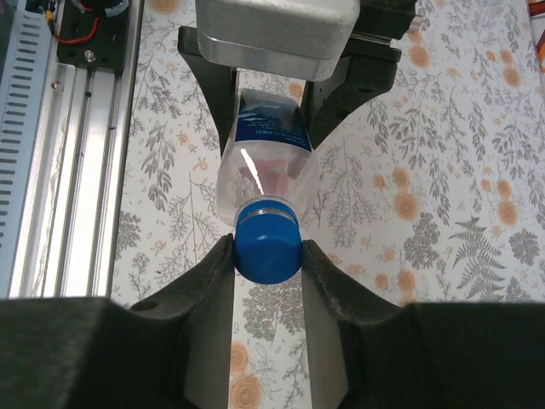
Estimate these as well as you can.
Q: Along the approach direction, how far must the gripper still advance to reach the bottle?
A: The along-axis distance from the fingertips to the bottle works out to 34 millimetres.
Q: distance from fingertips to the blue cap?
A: The Euclidean distance from the gripper fingertips to the blue cap is 15 millimetres.
